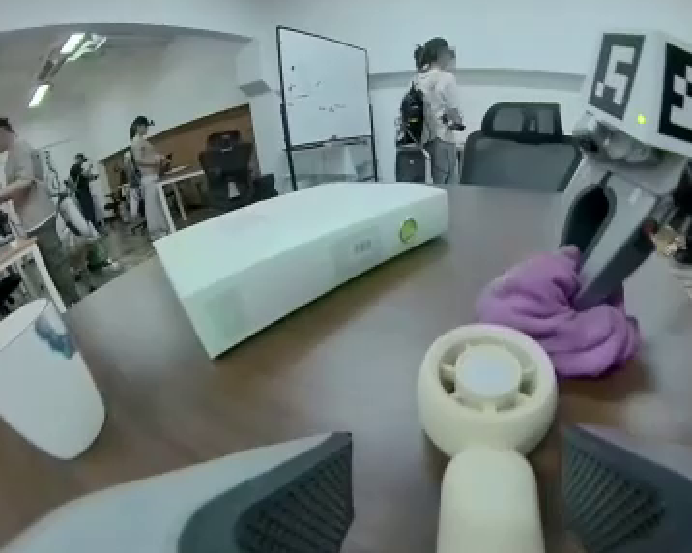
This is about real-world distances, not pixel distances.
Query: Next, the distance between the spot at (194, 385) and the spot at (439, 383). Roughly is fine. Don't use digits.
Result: nineteen centimetres
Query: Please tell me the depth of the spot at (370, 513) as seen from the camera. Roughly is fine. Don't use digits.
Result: twelve centimetres
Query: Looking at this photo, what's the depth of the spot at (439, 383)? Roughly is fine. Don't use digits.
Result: thirteen centimetres
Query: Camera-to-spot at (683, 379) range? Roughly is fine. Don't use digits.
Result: ten centimetres
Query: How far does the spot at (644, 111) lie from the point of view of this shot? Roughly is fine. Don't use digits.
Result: eight centimetres
